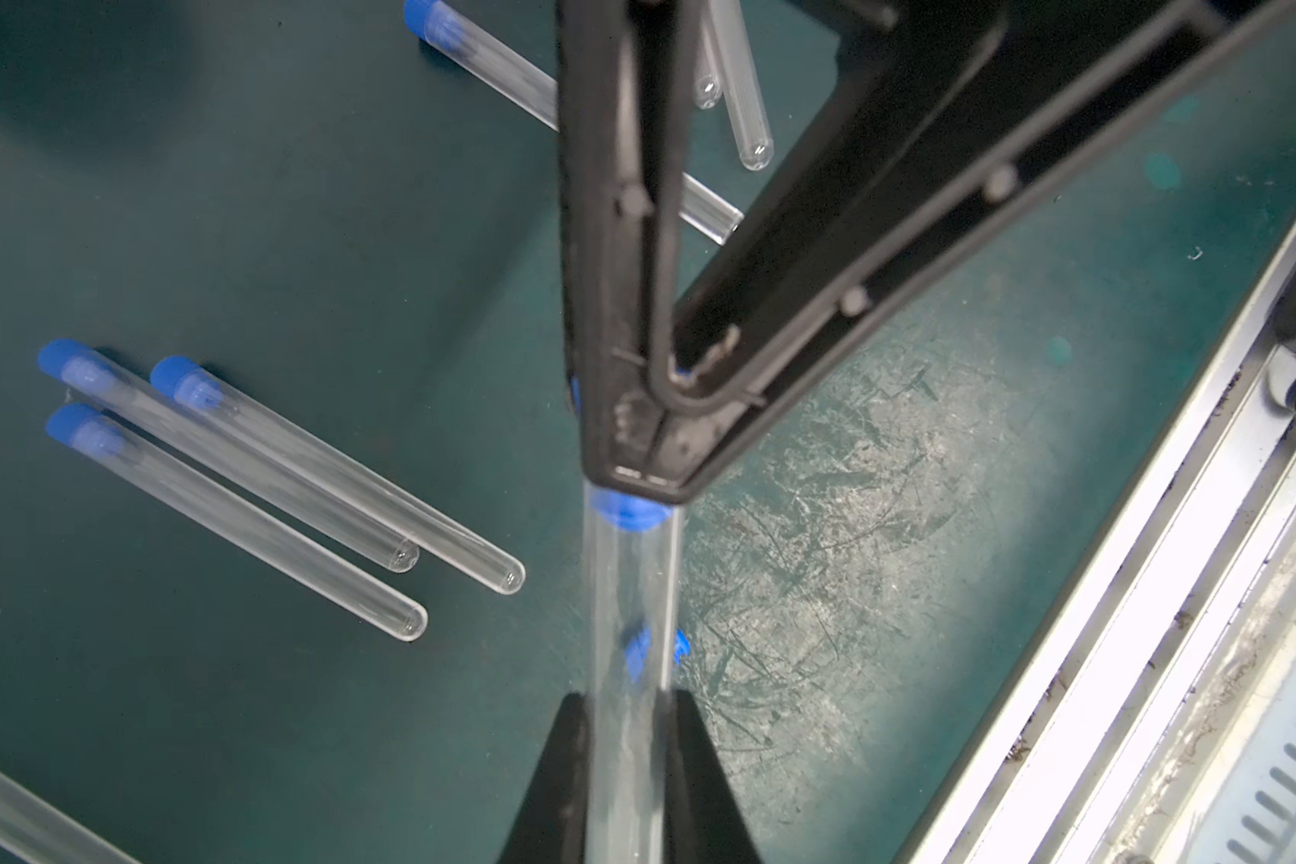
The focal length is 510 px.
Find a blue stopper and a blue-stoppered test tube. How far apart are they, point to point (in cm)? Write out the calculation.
Blue stopper: pixel (180, 377), depth ≈ 19.5 cm
Blue-stoppered test tube: pixel (68, 362), depth ≈ 19.5 cm
Difference in the image plane ≈ 4.3 cm
Depth difference = 19.5 − 19.5 = 0.0 cm
Total distance = √(difference in the image plane² + depth difference²) = √(4.3² + 0.0²) = 4.3 cm
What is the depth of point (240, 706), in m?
0.197
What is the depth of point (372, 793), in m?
0.198
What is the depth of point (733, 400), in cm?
6.5
